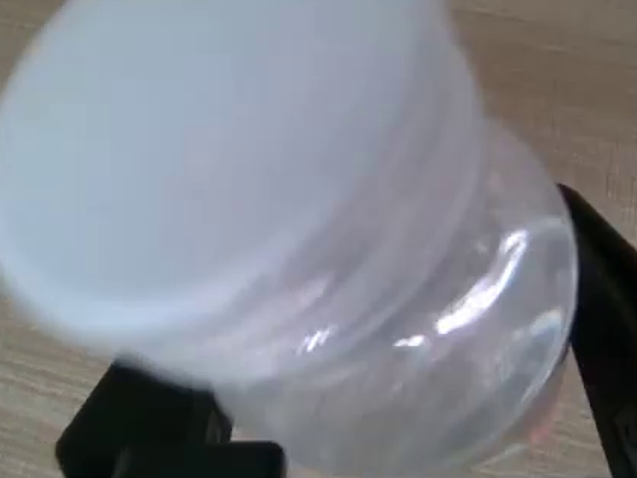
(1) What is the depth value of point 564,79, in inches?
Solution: approximately 9.6 inches
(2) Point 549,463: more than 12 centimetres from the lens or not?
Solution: yes
